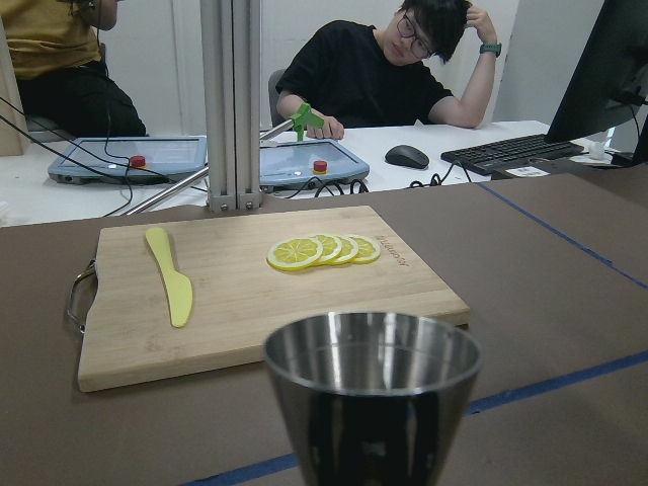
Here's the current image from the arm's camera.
(1) distance camera pixel <62, 219>
Tell me briefly.
Solution: Maybe 79.4 centimeters.
(2) distance camera pixel <286, 268>
Tell me briefly.
Solution: Maybe 46.8 centimeters.
(3) distance camera pixel <305, 349>
Tell me briefly.
Solution: Maybe 21.3 centimeters.
(4) distance camera pixel <625, 270>
Tell me briefly.
Solution: Maybe 55.2 centimeters.
